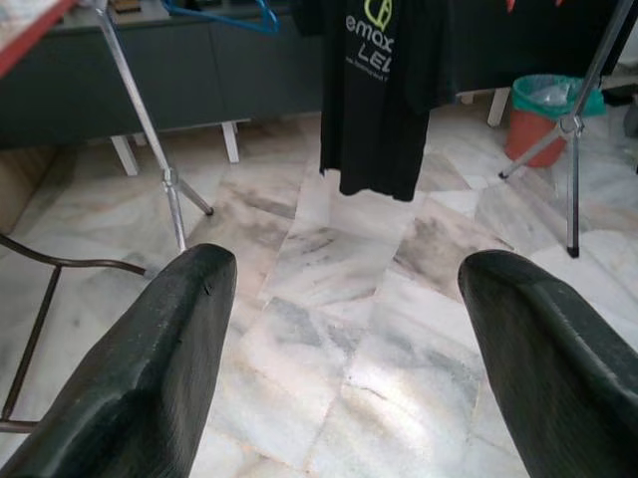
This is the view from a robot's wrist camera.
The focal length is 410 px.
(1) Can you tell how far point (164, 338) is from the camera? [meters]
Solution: approximately 0.062 m
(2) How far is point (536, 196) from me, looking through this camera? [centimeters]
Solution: approximately 134.4 cm
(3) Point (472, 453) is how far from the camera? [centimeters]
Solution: approximately 77.7 cm
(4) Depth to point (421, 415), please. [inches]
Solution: approximately 32.7 in
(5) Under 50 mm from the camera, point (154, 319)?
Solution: no
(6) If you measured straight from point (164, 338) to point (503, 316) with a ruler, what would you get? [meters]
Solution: approximately 0.063 m
